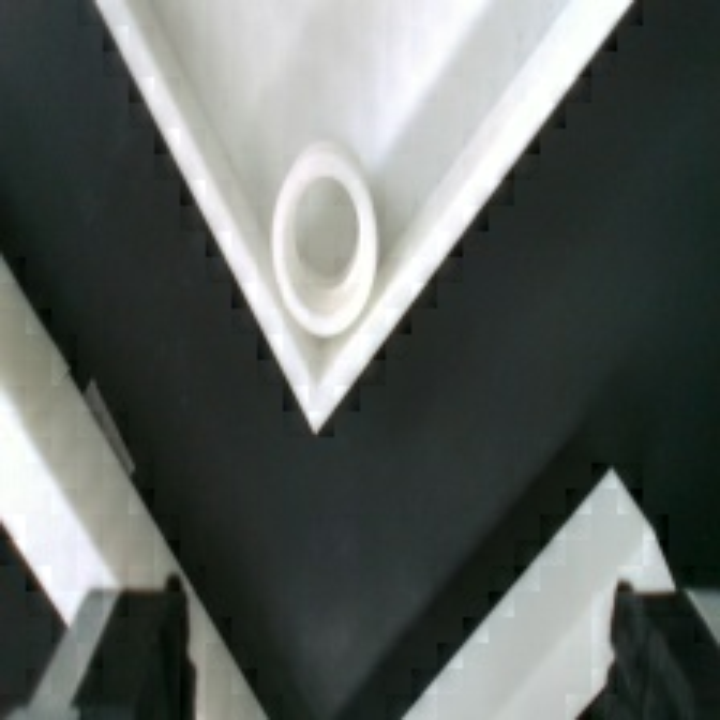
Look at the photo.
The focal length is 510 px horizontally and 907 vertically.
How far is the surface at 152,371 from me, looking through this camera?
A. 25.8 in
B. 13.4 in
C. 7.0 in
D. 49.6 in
C
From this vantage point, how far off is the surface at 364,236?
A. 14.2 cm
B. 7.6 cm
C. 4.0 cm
A
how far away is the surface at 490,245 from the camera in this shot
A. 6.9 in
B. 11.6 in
A
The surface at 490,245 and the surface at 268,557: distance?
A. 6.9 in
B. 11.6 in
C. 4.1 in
C
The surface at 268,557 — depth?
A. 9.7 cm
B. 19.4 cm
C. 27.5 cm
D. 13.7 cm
B
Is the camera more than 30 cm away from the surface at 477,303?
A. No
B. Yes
A
